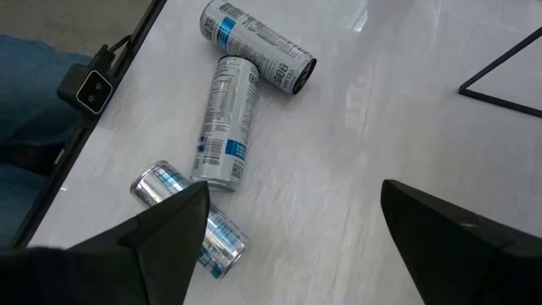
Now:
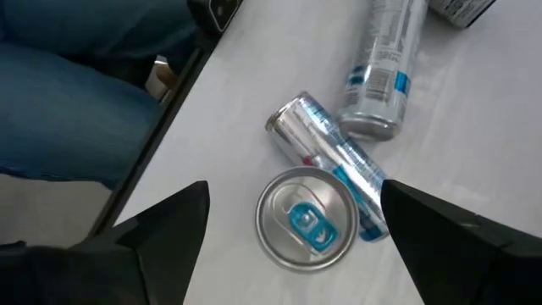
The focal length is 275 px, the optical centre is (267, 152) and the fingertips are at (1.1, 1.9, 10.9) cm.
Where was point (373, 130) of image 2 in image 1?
[217, 187]
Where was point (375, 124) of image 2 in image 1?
[215, 183]
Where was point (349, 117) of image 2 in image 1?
[196, 179]
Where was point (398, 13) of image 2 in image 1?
[226, 94]
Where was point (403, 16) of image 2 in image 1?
[230, 96]
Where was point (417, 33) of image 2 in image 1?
[244, 107]
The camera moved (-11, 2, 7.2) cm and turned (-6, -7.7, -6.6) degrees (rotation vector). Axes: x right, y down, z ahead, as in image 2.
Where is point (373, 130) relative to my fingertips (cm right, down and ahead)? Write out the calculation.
Match in image 1: (217, 187)
Lens distortion: small
Without the rotation = (217, 187) rotated by (6, 7.7, 6.6) degrees = (253, 154)
Disparity in x = 253 − 373 = -120 px
Pixels from centre = 253 − 267 = -14 px
Depth = (focal length × move right − pixels from centre × move ahead) / disparity = (275 × (-11) − (-14) × 7.2) / (-120) = (-3025 − (-100.8)) / (-120) = -2924.2 / (-120) = 24.4 cm
Right of the camera = (x − centre x) × depth / focal length = (373 − 267) × 24.4 / 275 = 9.4 cm
Down from the camera = (y − centre y) × depth / focal length = (130 − 152) × 24.4 / 275 = -2.0 cm
Offset = (right, down, depth) − fingertips = (9.4, -2.0, 24.4) − (1.1, 1.9, 10.9) = (8.3, -3.9, 13.5) cm
Would the fingertips close on that exact spot? no
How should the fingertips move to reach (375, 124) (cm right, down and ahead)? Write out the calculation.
Match in image 1: (215, 183)
Lens distortion: small
Without the rotation = (215, 183) rotated by (6, 7.7, 6.6) degrees = (251, 150)
Disparity in x = 251 − 375 = -124 px
Pixels from centre = 251 − 267 = -16 px
Depth = (focal length × move right − pixels from centre × move ahead) / disparity = (275 × (-11) − (-16) × 7.2) / (-124) = (-3025 − (-115.2)) / (-124) = -2909.8 / (-124) = 23.5 cm
Right of the camera = (x − centre x) × depth / focal length = (375 − 267) × 23.5 / 275 = 9.2 cm
Down from the camera = (y − centre y) × depth / focal length = (124 − 152) × 23.5 / 275 = -2.4 cm
Offset = (right, down, depth) − fingertips = (9.2, -2.4, 23.5) − (1.1, 1.9, 10.9) = (8.1, -4.3, 12.6) cm
Would the fingertips close on that exact spot? no
